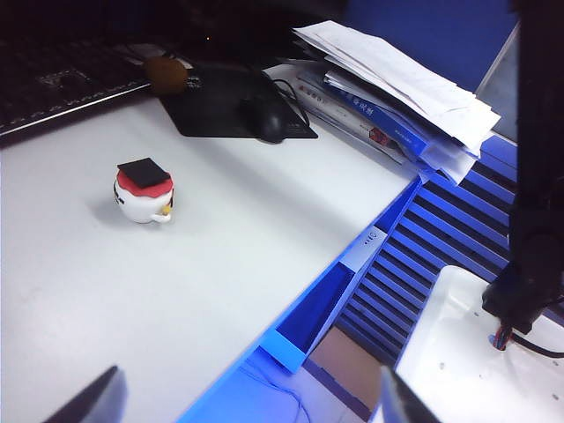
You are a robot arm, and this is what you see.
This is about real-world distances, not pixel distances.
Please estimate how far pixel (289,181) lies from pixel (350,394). around 89.4 cm
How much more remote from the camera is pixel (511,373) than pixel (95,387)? around 33.1 cm
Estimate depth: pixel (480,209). around 98.2 cm
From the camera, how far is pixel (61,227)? around 37.2 cm
